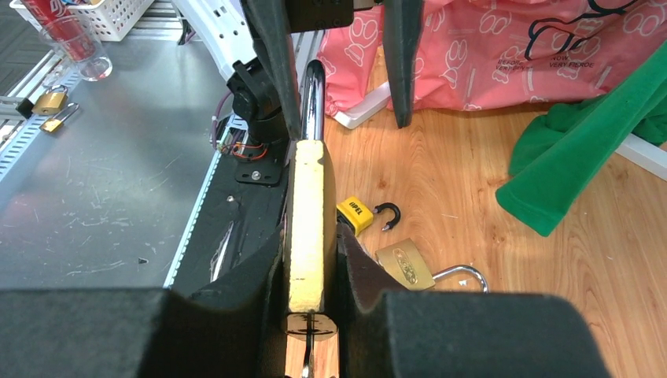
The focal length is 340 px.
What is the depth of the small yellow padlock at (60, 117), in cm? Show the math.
Physical span ~ 7.1 cm
Opposite edges: (44, 130), (78, 105)
Span in the image = sqrt((78 - 44)**2 + (130 - 105)**2) = 42 px
Depth = focal length * physical span / span in the image = 340 * 7.1 / 42 = 57.5 cm
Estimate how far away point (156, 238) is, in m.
0.467
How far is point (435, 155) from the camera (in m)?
0.527
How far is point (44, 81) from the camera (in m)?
0.673
